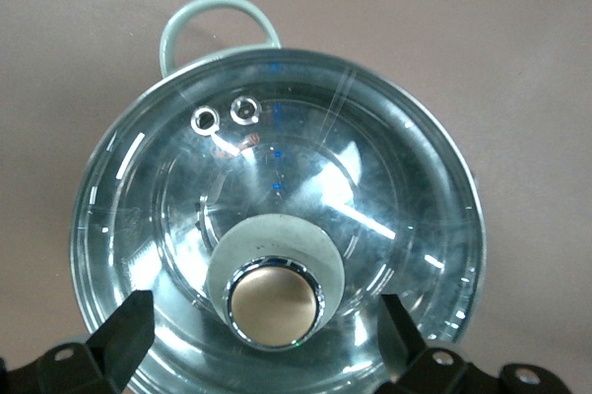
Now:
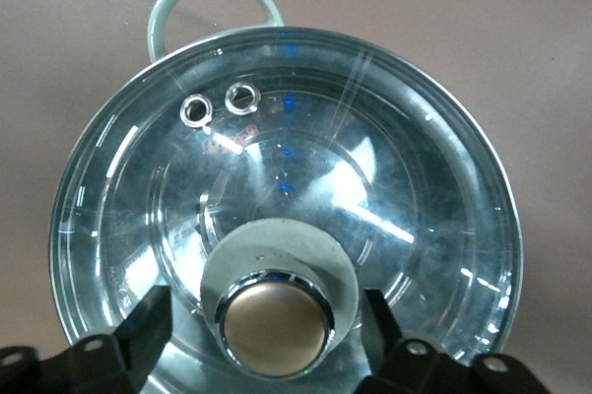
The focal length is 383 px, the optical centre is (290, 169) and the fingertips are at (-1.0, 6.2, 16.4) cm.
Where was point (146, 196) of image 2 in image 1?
[151, 196]
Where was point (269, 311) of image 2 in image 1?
[270, 291]
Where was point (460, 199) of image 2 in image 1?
[432, 198]
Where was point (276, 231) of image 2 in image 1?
[274, 225]
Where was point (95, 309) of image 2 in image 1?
[108, 296]
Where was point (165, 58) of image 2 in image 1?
[178, 74]
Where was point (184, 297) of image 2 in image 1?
[185, 289]
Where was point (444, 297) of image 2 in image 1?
[418, 285]
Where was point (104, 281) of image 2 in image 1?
[116, 271]
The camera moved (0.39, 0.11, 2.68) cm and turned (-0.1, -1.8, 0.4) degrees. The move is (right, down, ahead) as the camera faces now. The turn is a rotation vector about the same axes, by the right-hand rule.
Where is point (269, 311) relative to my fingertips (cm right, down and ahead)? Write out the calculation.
Match in image 1: (270, 291)
Lens distortion: small
With the camera's turn undone = (270, 291) rotated by (0.1, 1.8, -0.4) degrees = (283, 290)
Shift in y = 290 - 311 = -21 px
Pixels from centre = 290 - 169 = 121 px
Depth = (focal length × move down - pixels from centre × move ahead) / shift = (383 × 0.11 - 121 × 2.68) / (-21) = (42.13 - 324.28) / (-21) = -282.15 / (-21) = 13.4 cm
Right of the camera = (x - centre x) × depth / focal length = (269 - 290) × 13.4 / 383 = -0.7 cm
Down from the camera = (y - centre y) × depth / focal length = (311 - 169) × 13.4 / 383 = 5.0 cm
Offset = (right, down, depth) - fingertips = (-0.7, 5.0, 13.4) - (-1.0, 6.2, 16.4) = (0.3, -1.2, -3.0) cm
Between the fingers? maybe
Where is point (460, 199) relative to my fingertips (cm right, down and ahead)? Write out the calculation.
Match in image 1: (432, 198)
Lens distortion: small
With the camera's turn undone = (432, 198) rotated by (0.1, 1.8, -0.4) degrees = (446, 197)
Shift in x = 446 - 460 = -14 px
Pixels from centre = 446 - 290 = 156 px
Depth = (focal length × move right - pixels from centre × move ahead) / shift = (383 × 0.39 - 156 × 2.68) / (-14) = (149.37 - 418.08) / (-14) = -268.71 / (-14) = 19.2 cm
Right of the camera = (x - centre x) × depth / focal length = (460 - 290) × 19.2 / 383 = 8.5 cm
Down from the camera = (y - centre y) × depth / focal length = (199 - 169) × 19.2 / 383 = 1.5 cm
Offset = (right, down, depth) - fingertips = (8.5, 1.5, 19.2) - (-1.0, 6.2, 16.4) = (9.5, -4.7, 2.8) cm
Between the fingers? no
